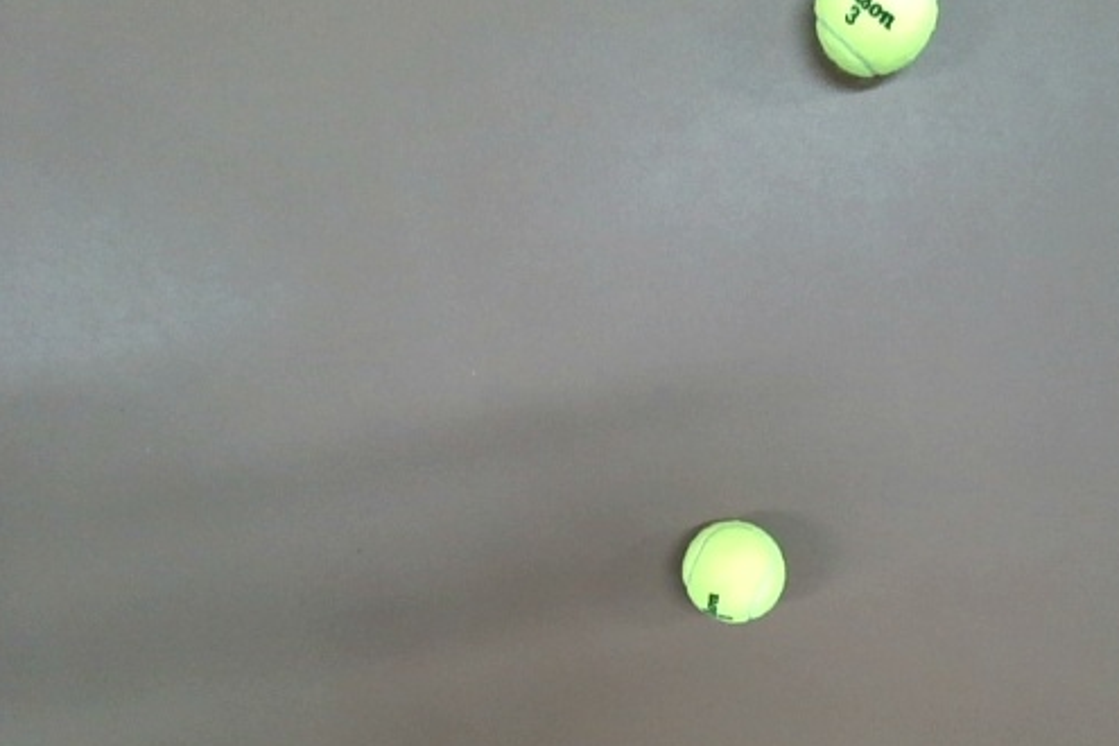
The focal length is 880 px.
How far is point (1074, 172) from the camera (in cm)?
54.5
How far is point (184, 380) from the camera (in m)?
0.581
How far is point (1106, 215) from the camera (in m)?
0.552
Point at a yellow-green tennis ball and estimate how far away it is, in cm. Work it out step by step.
Location: (735, 570)
Opposite edges: (683, 571), (785, 571)
Apparent span = 785 - 683 = 102 px
Real span ≈ 6.6 cm
Depth = focal length · real span / apparent span = 880 · 6.6 / 102 = 56.9 cm
